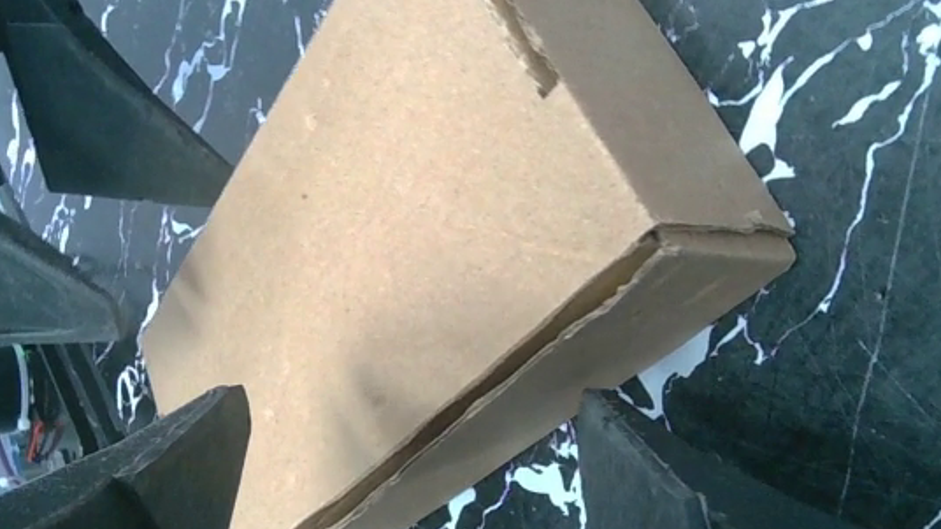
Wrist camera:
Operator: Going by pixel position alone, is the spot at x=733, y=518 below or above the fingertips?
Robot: In the photo, the spot at x=733, y=518 is below the fingertips.
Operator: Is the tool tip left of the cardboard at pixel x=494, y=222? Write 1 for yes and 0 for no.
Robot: 1
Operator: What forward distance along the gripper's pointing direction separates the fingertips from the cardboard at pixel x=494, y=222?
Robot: It's 1.7 centimetres.
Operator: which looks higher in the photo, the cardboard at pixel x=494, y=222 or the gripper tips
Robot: In the photo, the cardboard at pixel x=494, y=222 appears higher than the gripper tips.
